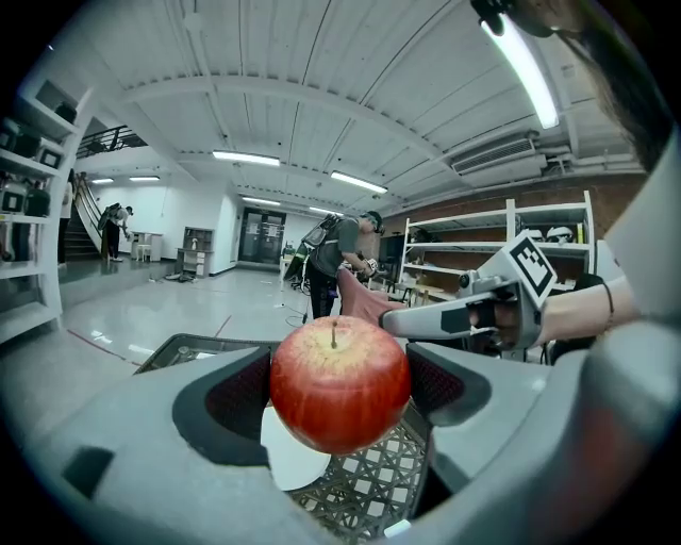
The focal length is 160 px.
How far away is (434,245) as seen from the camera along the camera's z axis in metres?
2.622

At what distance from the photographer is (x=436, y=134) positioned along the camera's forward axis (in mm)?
1769

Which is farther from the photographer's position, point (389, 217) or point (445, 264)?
point (389, 217)

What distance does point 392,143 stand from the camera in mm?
2217

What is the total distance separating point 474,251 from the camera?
2446mm

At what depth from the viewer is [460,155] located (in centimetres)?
200.6

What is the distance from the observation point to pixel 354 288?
5.018ft

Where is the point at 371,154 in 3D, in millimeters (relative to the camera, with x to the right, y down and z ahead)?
(582, -2137, 2647)

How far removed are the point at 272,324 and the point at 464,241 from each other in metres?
3.611

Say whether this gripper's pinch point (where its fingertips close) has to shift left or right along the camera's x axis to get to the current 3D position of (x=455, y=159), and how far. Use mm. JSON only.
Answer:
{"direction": "right", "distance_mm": 1975}

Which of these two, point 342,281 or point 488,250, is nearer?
point 342,281

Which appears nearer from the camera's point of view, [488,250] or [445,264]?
[488,250]

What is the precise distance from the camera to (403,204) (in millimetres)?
4442

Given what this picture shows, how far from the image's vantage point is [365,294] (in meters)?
1.512

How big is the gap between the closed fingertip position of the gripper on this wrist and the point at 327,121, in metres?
2.925

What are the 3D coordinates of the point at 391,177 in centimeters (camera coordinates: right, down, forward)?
(114.6, -207.8, 331.7)

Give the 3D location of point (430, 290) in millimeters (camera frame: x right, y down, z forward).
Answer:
(1355, 343, 2242)

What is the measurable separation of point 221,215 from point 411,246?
5.225 m

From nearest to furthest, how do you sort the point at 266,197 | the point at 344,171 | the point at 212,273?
1. the point at 344,171
2. the point at 212,273
3. the point at 266,197

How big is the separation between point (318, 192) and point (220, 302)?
4.083 metres

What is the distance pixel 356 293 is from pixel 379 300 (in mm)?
230

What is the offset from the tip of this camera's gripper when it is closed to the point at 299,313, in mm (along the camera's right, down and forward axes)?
(-701, 713, 2461)

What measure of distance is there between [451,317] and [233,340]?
586 millimetres

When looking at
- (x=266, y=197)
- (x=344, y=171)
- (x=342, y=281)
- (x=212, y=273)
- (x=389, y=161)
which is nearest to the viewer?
(x=342, y=281)

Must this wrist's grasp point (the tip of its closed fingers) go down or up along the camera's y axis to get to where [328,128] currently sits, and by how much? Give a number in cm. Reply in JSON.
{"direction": "up", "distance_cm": 227.1}

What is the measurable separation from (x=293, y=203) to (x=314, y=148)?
290.4 cm

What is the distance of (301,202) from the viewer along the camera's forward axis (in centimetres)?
531.1
